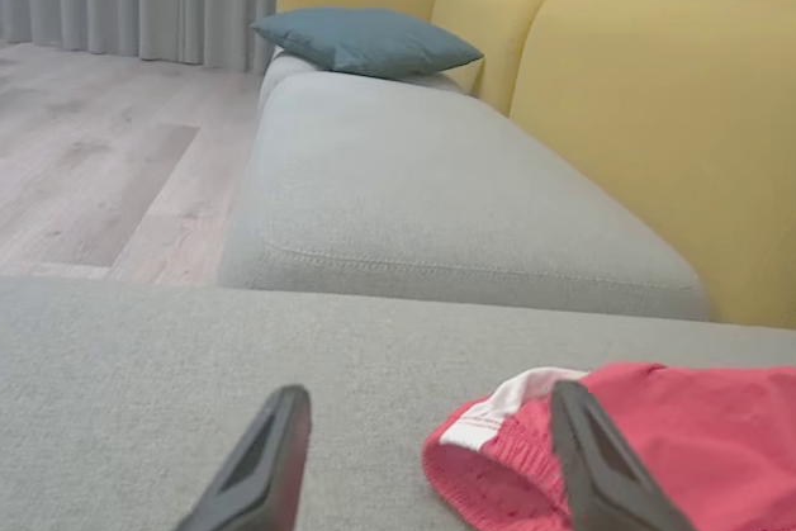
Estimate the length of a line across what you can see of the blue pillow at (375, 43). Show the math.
Physical span: about 56.3 cm
Edge pixels: (267, 40), (471, 46)
Apparent span = sqrt((471 - 267)^2 + (46 - 40)^2) = 204 px
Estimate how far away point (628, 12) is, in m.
1.074
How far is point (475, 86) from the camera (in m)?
1.819
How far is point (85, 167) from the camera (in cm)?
166.2
